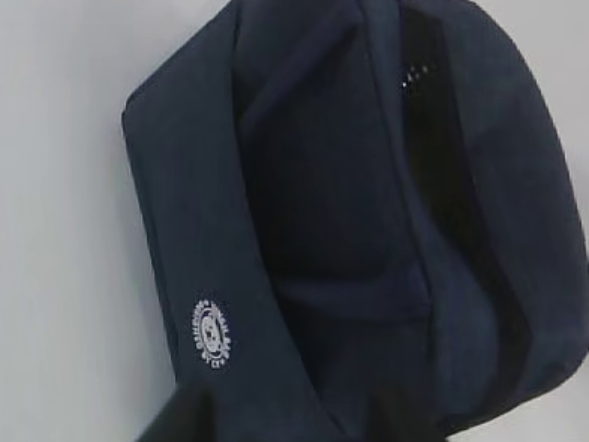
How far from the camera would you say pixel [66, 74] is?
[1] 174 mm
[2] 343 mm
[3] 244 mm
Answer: [2] 343 mm
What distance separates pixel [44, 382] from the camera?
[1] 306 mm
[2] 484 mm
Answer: [1] 306 mm
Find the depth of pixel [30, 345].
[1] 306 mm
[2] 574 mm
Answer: [1] 306 mm
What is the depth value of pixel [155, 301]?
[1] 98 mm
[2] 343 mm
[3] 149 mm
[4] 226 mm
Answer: [2] 343 mm
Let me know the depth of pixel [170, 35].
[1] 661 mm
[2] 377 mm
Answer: [2] 377 mm
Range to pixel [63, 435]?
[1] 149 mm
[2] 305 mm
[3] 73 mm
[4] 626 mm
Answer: [2] 305 mm
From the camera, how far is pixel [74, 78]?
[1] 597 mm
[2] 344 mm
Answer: [2] 344 mm
